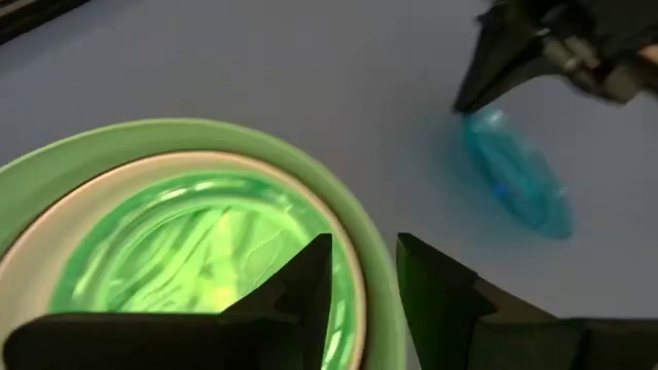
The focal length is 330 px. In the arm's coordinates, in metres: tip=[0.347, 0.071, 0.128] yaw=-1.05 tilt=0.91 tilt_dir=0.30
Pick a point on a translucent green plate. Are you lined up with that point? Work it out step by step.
Translucent green plate: pixel (206, 257)
Going straight down, the gripper lands at: (291, 316)
Error right in the image ≈ -0.060 m
Error up in the image ≈ 0.029 m
Image right, in the arm's axes = (cos(yaw), sin(yaw)) = (cos(-1.05), sin(-1.05)) = (0.498, -0.867)
Image up, in the arm's axes = (-sin(yaw), cos(yaw)) = (0.867, 0.498)
Move = error right × image right + error up × image up = -0.060 × (0.498, -0.867) + 0.029 × (0.867, 0.498) = (-0.005, 0.066) m
Goal = tip + move = (0.347, 0.071) + (-0.005, 0.066) = (0.342, 0.137) m
Length of the move = √((-0.005)² + 0.066²) = 0.066 m
Lined up (within 0.02 m)? 0.066 ≥ 0.02, so no
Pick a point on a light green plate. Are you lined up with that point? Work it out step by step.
Light green plate: pixel (350, 221)
Going straight down, the gripper lands at: (291, 316)
Error right in the image ≈ 0.032 m
Error up in the image ≈ 0.059 m
Image right, in the arm's axes = (cos(yaw), sin(yaw)) = (cos(-1.05), sin(-1.05)) = (0.498, -0.867)
Image up, in the arm's axes = (-sin(yaw), cos(yaw)) = (0.867, 0.498)
Move = error right × image right + error up × image up = 0.032 × (0.498, -0.867) + 0.059 × (0.867, 0.498) = (0.067, 0.002) m
Goal = tip + move = (0.347, 0.071) + (0.067, 0.002) = (0.414, 0.073) m
Length of the move = √(0.067² + 0.002²) = 0.067 m
Lined up (within 0.02 m)? 0.067 ≥ 0.02, so no
